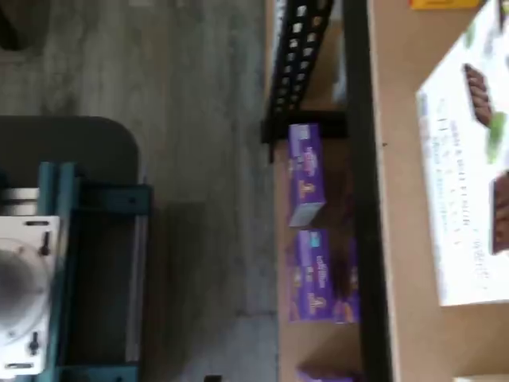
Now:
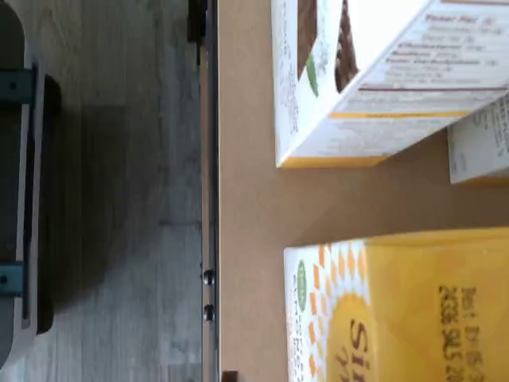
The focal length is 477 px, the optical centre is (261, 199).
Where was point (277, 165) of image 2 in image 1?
[441, 305]
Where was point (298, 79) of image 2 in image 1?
[493, 253]
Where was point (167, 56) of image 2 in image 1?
[242, 156]
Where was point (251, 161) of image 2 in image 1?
[421, 301]
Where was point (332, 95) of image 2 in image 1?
out of view
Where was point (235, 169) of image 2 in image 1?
[407, 309]
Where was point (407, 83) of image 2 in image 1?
out of view
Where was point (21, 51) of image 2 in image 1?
[137, 166]
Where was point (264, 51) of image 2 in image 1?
[423, 207]
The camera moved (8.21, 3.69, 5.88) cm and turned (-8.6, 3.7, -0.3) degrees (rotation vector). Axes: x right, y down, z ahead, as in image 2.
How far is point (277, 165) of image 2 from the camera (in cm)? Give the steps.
Match in image 1: (441, 305)
Lens distortion: small
Without the rotation = (441, 305) rotated by (8.6, -3.7, 0.3) degrees = (403, 231)
Disparity in x = 403 - 277 = 126 px
Pixels from centre = 403 - 261 = 142 px
Depth = (focal length * move right - pixels from centre * move ahead) / disparity = (477 * 8.21 - 142 * 5.88) / 126 = (3916.17 - 834.96) / 126 = 3081.21 / 126 = 24.5 cm
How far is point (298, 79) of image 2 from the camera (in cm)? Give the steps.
Match in image 1: (493, 253)
Lens distortion: small
Without the rotation = (493, 253) rotated by (8.6, -3.7, 0.3) degrees = (455, 182)
Disparity in x = 455 - 298 = 157 px
Pixels from centre = 455 - 261 = 194 px
Depth = (focal length * move right - pixels from centre * move ahead) / disparity = (477 * 8.21 - 194 * 5.88) / 157 = (3916.17 - 1140.72) / 157 = 2775.45 / 157 = 17.7 cm
